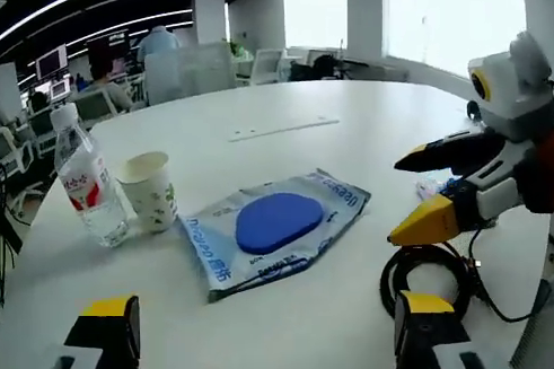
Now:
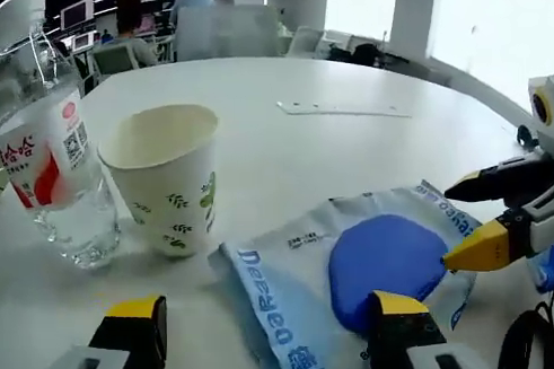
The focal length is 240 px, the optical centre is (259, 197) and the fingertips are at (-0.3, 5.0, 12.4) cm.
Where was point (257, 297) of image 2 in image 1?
[194, 236]
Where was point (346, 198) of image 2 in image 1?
[251, 188]
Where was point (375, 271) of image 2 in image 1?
[265, 223]
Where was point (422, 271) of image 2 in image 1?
[299, 221]
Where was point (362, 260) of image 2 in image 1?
[257, 218]
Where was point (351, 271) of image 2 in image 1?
[249, 224]
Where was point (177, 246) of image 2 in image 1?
[158, 223]
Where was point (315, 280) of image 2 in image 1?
[228, 230]
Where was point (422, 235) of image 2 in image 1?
[302, 201]
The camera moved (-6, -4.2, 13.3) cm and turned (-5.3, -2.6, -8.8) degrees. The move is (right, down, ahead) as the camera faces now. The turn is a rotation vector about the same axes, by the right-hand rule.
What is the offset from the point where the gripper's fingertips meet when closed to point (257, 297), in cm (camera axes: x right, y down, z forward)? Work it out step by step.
Match in image 1: (194, 236)
Lens distortion: small
With the camera's turn undone = (194, 236) rotated by (5.3, 2.6, 8.8) degrees = (203, 204)
Parallax in y = 204 - 297 = -93 px
Pixels from centre = 204 - 197 = 7 px
Depth = (focal length * move down - pixels from centre * move ahead) / parallax = (240 * (-4.2) - 7 * 13.3) / (-93) = (-1008 - 93.1) / (-93) = -1101.1 / (-93) = 11.8 cm
Right of the camera ≈ -0.1 cm
Down from the camera ≈ 5.2 cm
From the fingertips = (right, down, depth) - fingertips = (-0.1, 5.2, 11.8) - (-0.3, 5.0, 12.4) = (0.2, 0.2, -0.6) cm
Is that point where the fingertips would close? yes
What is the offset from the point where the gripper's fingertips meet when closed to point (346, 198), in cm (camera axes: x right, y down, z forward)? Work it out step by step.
Match in image 1: (251, 188)
Lens distortion: small
With the camera's turn undone = (251, 188) rotated by (5.3, 2.6, 8.8) degrees = (265, 165)
Parallax in x = 265 - 346 = -81 px
Pixels from centre = 265 - 259 = 6 px
Depth = (focal length * move right - pixels from centre * move ahead) / parallax = (240 * (-6) - 6 * 13.3) / (-81) = (-1440 - 79.8) / (-81) = -1519.8 / (-81) = 18.8 cm
Right of the camera ≈ 7.1 cm
Down from the camera ≈ 0.0 cm
From the fingertips = (right, down, depth) - fingertips = (7.1, 0.0, 18.8) - (-0.3, 5.0, 12.4) = (7.4, -5.0, 6.4) cm
Is that point where the fingertips would close? no
